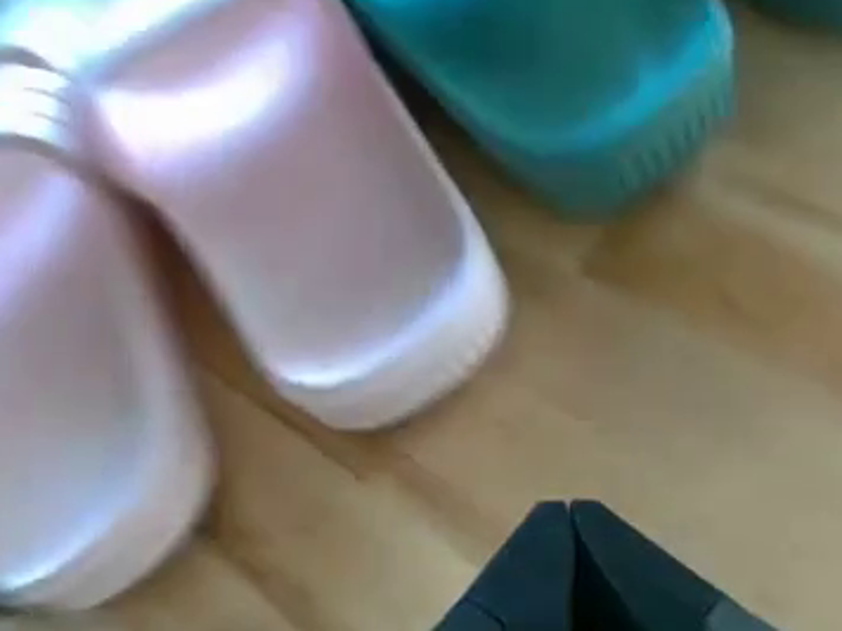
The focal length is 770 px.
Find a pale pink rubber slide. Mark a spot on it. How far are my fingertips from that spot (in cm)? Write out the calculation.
Where the fingertips would meet: at (575, 531), depth ~ 10.9 cm
Pale pink rubber slide: at (254, 131), depth ~ 24.5 cm
Ahead = object depth - fingertip depth = 24.5 - 10.9 = 13.6 cm
Right of the fingertips ~ -9.0 cm
Down from the fingertips ~ -10.5 cm
Distance = sqrt(ahead**2 + right**2 + down**2) = sqrt(13.6**2 + (-9.0)**2 + (-10.5)**2) = 19.4 cm
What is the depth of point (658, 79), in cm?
21.3
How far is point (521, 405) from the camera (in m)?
0.221
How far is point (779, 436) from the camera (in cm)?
19.5
